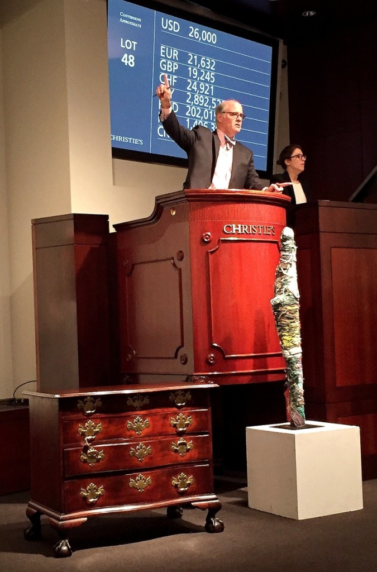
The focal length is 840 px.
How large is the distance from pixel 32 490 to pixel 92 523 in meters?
0.37

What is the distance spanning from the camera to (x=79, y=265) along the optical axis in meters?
4.69

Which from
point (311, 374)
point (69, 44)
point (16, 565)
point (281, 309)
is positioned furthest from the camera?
point (69, 44)

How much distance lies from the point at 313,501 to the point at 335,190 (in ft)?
15.1

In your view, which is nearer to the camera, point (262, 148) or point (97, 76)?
point (97, 76)

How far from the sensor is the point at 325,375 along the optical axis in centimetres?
462

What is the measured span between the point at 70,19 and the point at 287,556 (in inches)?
160

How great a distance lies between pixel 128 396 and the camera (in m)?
3.54

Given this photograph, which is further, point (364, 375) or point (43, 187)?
point (43, 187)

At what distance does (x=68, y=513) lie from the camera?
336 cm

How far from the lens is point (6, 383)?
591 centimetres

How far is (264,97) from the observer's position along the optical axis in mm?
7605

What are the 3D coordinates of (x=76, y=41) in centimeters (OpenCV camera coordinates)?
(-78, -171, 586)

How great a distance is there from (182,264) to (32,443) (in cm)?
108

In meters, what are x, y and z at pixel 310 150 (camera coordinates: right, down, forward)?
(1.19, -1.32, 8.16)

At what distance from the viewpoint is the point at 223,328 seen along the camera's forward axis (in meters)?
3.96

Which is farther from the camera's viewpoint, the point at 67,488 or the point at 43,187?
the point at 43,187

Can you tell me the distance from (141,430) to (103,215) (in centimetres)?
160

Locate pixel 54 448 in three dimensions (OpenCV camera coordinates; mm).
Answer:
(-547, 662, 3426)

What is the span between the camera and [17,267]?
235 inches

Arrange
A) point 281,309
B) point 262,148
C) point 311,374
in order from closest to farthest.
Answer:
point 281,309, point 311,374, point 262,148

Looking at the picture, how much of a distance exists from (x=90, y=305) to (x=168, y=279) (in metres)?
0.75

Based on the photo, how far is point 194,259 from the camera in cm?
395
